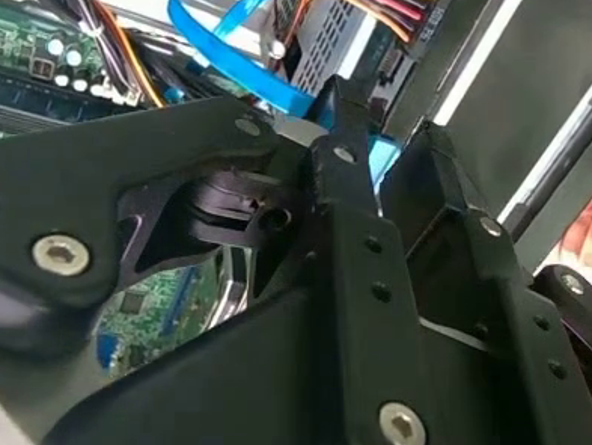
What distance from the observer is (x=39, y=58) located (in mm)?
309

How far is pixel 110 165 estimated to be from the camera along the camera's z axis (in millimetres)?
86

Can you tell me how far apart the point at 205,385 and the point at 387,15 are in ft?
0.471

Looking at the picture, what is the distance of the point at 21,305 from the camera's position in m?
0.065

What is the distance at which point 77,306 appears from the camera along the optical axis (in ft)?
0.217

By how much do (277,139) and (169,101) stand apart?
0.197 meters

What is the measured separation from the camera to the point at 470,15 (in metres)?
0.186

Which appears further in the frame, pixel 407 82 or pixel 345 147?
pixel 407 82

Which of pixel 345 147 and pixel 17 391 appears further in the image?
pixel 345 147

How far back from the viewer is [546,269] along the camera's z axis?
0.119 metres

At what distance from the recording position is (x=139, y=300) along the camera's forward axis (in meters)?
0.435

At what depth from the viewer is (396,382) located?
6.9 cm

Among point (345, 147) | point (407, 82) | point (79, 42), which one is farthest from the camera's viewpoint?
point (79, 42)

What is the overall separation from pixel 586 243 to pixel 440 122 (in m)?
0.293

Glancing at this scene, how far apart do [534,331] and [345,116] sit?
66 millimetres

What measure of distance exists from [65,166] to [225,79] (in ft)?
0.724

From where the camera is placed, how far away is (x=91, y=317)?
69mm

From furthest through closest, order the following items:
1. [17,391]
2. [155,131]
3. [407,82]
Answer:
1. [407,82]
2. [155,131]
3. [17,391]

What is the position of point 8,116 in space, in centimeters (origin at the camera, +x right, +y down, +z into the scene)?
(-15.1, -5.6, 32.2)

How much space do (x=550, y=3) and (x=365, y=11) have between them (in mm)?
109

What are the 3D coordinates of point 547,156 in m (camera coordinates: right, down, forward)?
(0.092, -0.024, 0.210)

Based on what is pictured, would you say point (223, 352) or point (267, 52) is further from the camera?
point (267, 52)

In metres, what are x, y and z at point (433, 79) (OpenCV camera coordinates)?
(0.047, -0.049, 0.200)
